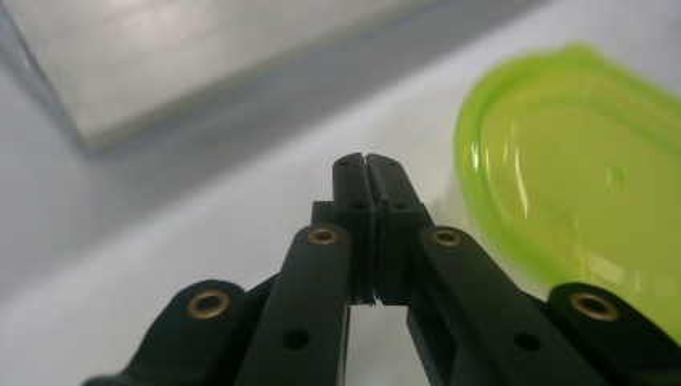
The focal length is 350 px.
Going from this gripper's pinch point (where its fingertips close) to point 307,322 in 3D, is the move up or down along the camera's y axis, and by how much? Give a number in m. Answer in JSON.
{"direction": "down", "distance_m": 0.019}

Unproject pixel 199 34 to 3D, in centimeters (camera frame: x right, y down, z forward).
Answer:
(-7.3, -8.2, 17.9)

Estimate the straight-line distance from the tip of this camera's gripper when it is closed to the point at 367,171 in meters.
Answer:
0.01

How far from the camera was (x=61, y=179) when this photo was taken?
0.15 m

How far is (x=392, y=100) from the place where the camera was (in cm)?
19.4

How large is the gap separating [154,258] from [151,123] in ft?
0.20

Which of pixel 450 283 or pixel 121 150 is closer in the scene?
pixel 450 283

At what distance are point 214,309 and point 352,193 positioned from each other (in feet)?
0.16

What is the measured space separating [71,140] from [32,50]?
0.05 m

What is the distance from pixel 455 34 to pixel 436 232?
0.20 metres

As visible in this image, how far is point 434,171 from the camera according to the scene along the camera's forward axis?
174 millimetres

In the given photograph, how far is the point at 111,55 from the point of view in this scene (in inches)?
6.51

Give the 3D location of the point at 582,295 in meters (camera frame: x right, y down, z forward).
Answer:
(0.044, 0.019, 0.063)

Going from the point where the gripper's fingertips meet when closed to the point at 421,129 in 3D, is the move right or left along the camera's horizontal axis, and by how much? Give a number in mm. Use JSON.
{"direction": "right", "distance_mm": 33}

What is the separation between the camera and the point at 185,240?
0.14 m

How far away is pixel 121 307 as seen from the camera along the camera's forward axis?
126 millimetres

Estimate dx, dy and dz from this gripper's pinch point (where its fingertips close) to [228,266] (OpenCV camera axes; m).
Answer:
(-0.054, 0.027, 0.027)

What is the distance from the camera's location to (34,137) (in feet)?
0.51

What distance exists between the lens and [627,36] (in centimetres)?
25.8

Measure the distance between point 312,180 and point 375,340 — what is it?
0.07 meters

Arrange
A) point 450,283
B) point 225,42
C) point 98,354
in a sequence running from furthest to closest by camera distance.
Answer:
point 225,42 > point 98,354 > point 450,283

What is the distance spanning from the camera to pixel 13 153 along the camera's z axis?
150 mm

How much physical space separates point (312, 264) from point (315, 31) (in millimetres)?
159

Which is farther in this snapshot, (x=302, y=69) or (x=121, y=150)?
(x=302, y=69)

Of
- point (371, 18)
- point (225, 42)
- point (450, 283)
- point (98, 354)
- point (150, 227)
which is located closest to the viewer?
point (450, 283)

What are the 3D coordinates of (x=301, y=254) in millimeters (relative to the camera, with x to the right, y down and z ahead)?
(-8, 13, 74)

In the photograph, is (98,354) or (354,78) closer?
(98,354)
